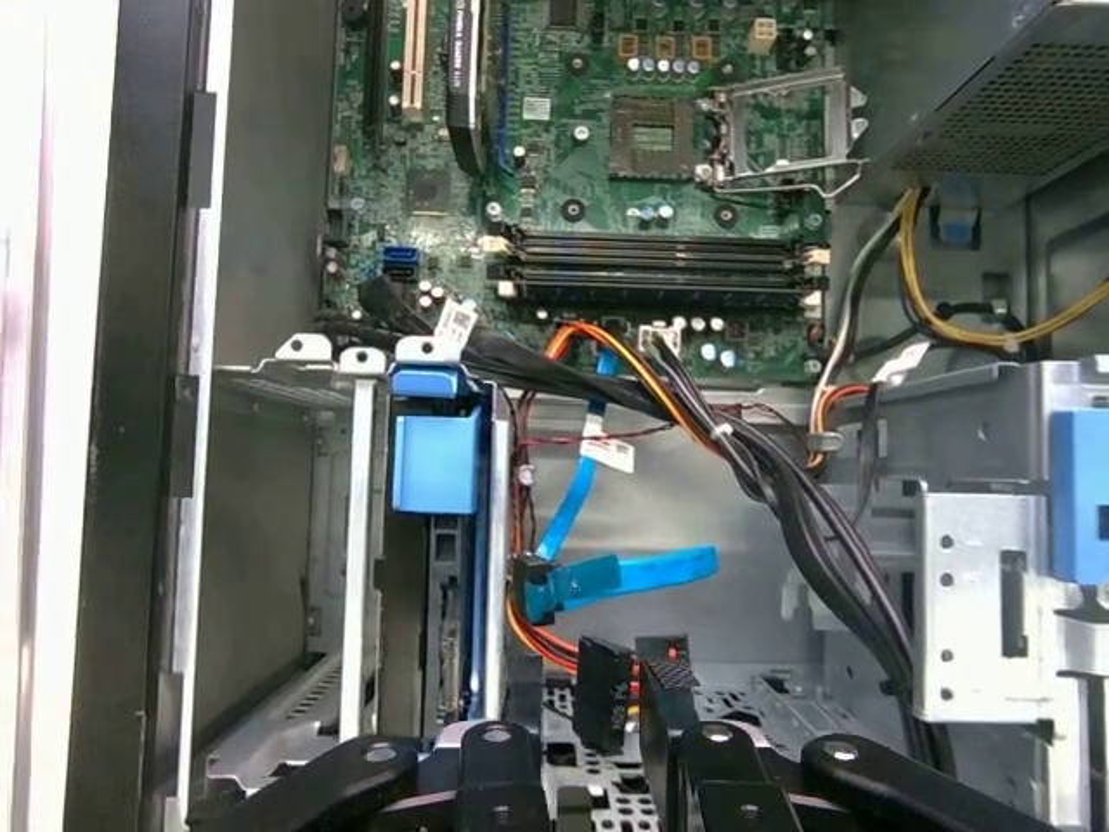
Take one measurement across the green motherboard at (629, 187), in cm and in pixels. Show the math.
Actual size ≈ 23.7 cm
Opposite edges: (330, 180), (817, 193)
Apparent size = √((817 − 330)² + (193 − 180)²) = 487 px
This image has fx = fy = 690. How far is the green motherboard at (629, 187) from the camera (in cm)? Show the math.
Depth = focal length × actual size ÷ apparent size = 690 × 23.7 ÷ 487 = 33.6 cm
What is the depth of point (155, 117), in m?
0.176
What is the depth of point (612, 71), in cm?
34.0
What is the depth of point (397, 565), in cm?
19.2
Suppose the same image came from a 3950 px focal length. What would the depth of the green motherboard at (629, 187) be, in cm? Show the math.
Depth = focal length × actual size ÷ apparent size = 3950 × 23.7 ÷ 487 = 192.2 cm
